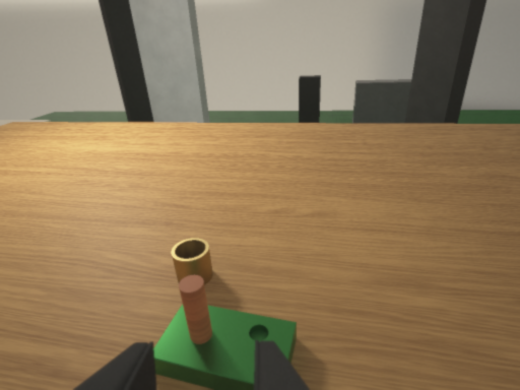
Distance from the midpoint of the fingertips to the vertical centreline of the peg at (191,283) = 78 mm
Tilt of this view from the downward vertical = 62°
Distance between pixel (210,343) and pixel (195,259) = 70 mm
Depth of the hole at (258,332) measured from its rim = 5 mm
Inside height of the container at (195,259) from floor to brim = 26 mm
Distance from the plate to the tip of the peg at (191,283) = 43 mm
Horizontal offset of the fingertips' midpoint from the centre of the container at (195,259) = 152 mm
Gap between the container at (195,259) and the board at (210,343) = 28 mm
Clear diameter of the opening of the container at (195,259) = 25 mm
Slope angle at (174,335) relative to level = 0°
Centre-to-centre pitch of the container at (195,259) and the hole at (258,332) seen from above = 91 mm
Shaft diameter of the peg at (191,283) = 14 mm
